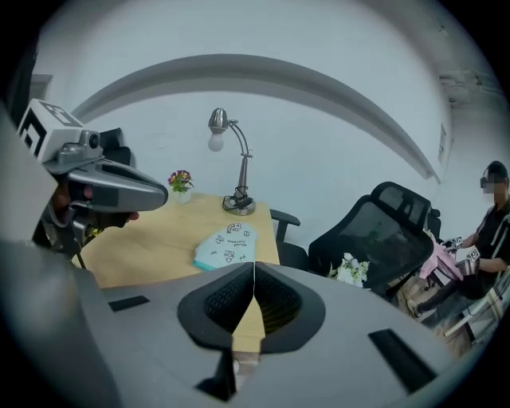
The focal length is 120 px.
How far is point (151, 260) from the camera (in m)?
0.24
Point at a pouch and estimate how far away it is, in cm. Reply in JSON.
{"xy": [225, 245], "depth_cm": 29.0}
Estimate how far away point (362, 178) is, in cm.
82.5
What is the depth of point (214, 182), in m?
0.80
